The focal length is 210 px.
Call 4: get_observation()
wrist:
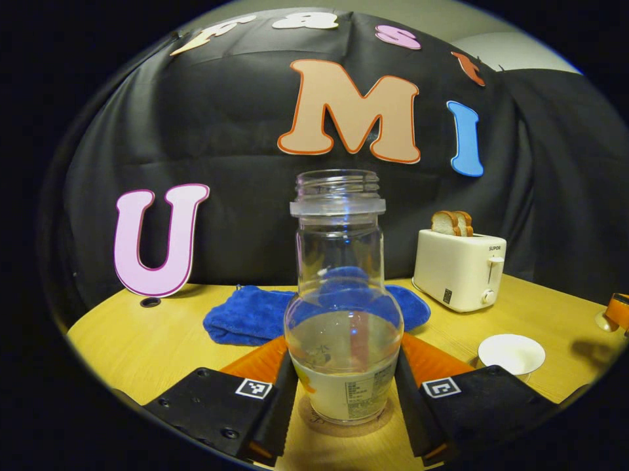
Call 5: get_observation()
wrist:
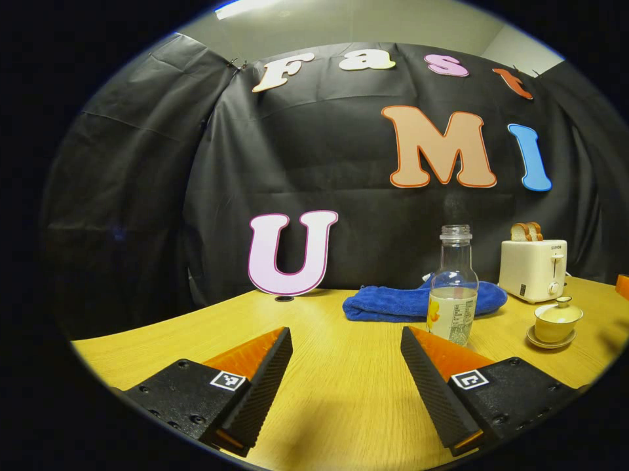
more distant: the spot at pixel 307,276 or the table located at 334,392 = The spot at pixel 307,276
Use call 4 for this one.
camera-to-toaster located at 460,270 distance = 30 cm
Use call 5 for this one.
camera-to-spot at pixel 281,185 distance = 72 cm
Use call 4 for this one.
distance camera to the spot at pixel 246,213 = 49 cm
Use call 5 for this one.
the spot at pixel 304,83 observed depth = 68 cm
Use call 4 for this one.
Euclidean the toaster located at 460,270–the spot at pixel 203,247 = 57 cm
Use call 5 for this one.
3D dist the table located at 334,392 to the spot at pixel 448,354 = 16 cm
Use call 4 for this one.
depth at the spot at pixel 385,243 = 52 cm
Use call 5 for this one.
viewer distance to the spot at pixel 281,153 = 72 cm
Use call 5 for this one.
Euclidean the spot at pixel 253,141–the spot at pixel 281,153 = 15 cm
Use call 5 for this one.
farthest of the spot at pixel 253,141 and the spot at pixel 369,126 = The spot at pixel 253,141
